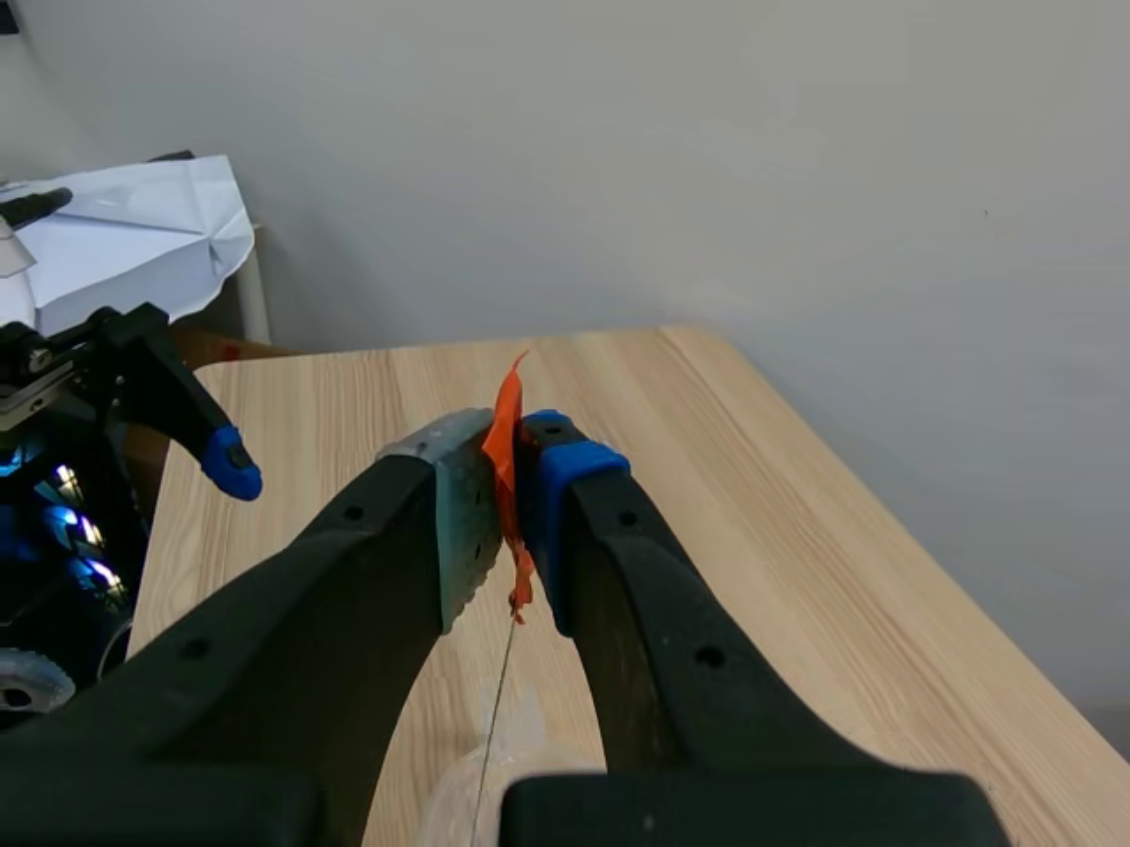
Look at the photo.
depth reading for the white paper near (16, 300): 65.5 cm
